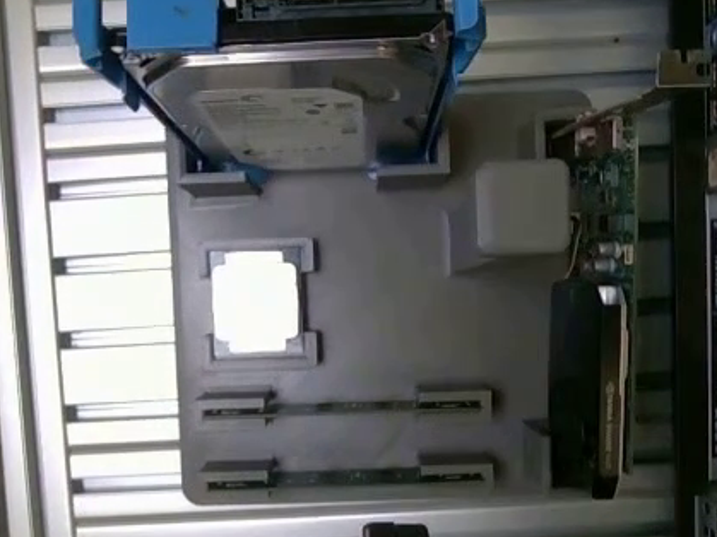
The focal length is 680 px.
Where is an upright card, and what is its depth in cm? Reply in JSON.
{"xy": [591, 383], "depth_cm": 28.0}
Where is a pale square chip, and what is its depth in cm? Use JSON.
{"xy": [260, 305], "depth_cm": 33.5}
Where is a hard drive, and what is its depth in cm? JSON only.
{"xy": [295, 101], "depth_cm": 23.5}
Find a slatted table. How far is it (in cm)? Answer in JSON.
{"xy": [106, 180], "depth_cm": 35.7}
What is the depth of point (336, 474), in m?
0.35
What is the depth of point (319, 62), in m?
0.20
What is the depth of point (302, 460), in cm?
35.2
